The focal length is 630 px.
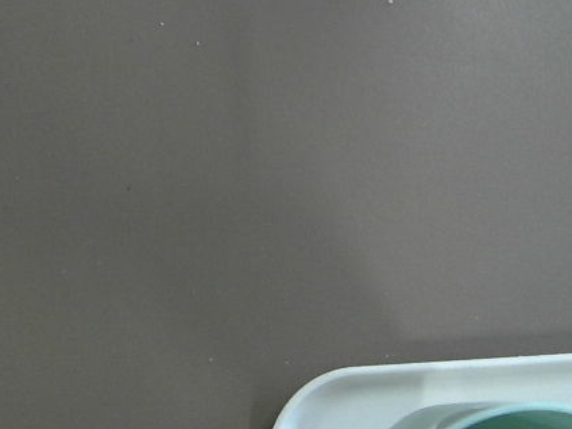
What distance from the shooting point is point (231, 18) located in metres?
0.275

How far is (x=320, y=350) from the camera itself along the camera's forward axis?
26.0 cm

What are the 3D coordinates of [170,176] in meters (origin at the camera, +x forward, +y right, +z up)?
(0.267, -0.048, 0.016)

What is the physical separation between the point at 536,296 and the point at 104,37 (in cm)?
21.6

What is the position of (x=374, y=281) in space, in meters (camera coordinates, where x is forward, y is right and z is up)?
(0.264, 0.037, -0.028)

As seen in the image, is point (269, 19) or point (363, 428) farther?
point (269, 19)

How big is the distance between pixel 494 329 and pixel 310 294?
80 mm

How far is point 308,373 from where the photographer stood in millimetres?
259

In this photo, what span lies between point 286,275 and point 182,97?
0.088 metres

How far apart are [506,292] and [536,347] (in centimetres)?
2.7

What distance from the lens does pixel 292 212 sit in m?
0.267

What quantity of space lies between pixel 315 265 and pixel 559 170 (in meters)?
0.117

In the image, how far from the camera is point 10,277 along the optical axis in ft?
0.854

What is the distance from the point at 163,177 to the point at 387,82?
105mm

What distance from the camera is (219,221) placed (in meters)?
0.265

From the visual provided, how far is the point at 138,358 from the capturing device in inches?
10.16

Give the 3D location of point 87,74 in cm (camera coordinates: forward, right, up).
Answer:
(27.0, -8.4, 5.9)

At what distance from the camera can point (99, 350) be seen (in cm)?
25.8

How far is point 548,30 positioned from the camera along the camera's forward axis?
280 millimetres
